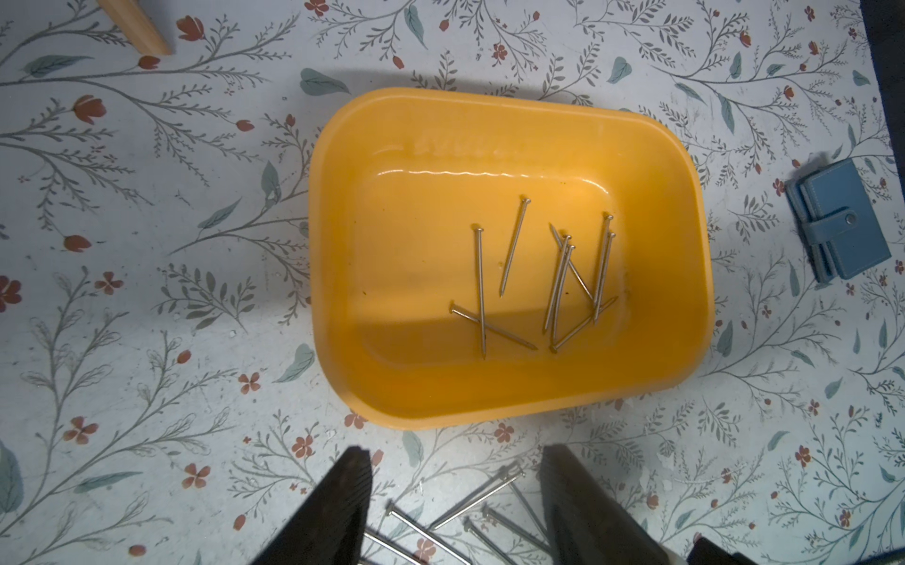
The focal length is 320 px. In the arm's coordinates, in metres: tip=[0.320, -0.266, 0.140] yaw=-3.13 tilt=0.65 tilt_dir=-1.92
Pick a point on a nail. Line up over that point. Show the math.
Nail: at (526, 201)
Spot straight below the gripper: (417, 408)
Gap right in the picture ≈ 0.089 m
Gap up in the picture ≈ 0.127 m
Picture right, in the arm's axes = (cos(yaw), sin(yaw)) = (cos(-3.13), sin(-3.13)) = (-1.000, -0.012)
Picture up, in the arm's axes = (-sin(yaw), cos(yaw)) = (0.012, -1.000)
Move = gap right × picture right + gap up × picture up = 0.089 × (-1.000, -0.012) + 0.127 × (0.012, -1.000) = (-0.087, -0.128) m
Goal = tip + move = (0.320, -0.266) + (-0.087, -0.128) = (0.233, -0.394) m
Distance to move = √((-0.087)² + (-0.128)²) = 0.155 m
Already lined up (within 0.02 m)? 0.155 ≥ 0.02, so no
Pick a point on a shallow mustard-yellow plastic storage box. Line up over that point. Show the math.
Shallow mustard-yellow plastic storage box: at (429, 161)
Spot straight below the gripper: (417, 408)
Gap right in the picture ≈ 0.013 m
Gap up in the picture ≈ 0.146 m
Picture right, in the arm's axes = (cos(yaw), sin(yaw)) = (cos(-3.13), sin(-3.13)) = (-1.000, -0.012)
Picture up, in the arm's axes = (-sin(yaw), cos(yaw)) = (0.012, -1.000)
Move = gap right × picture right + gap up × picture up = 0.013 × (-1.000, -0.012) + 0.146 × (0.012, -1.000) = (-0.011, -0.146) m
Goal = tip + move = (0.320, -0.266) + (-0.011, -0.146) = (0.309, -0.412) m
Distance to move = √((-0.011)² + (-0.146)²) = 0.146 m
Already lined up (within 0.02 m)? 0.146 ≥ 0.02, so no
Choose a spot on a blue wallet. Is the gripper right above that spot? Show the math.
Blue wallet: at (825, 203)
Spot straight below the gripper: (417, 408)
Gap right in the picture ≈ 0.410 m
Gap up in the picture ≈ 0.152 m
Picture right, in the arm's axes = (cos(yaw), sin(yaw)) = (cos(-3.13), sin(-3.13)) = (-1.000, -0.012)
Picture up, in the arm's axes = (-sin(yaw), cos(yaw)) = (0.012, -1.000)
Move = gap right × picture right + gap up × picture up = 0.410 × (-1.000, -0.012) + 0.152 × (0.012, -1.000) = (-0.408, -0.157) m
Goal = tip + move = (0.320, -0.266) + (-0.408, -0.157) = (-0.088, -0.423) m
Distance to move = √((-0.408)² + (-0.157)²) = 0.437 m
Lined up (within 0.02 m)? 0.437 ≥ 0.02, so no
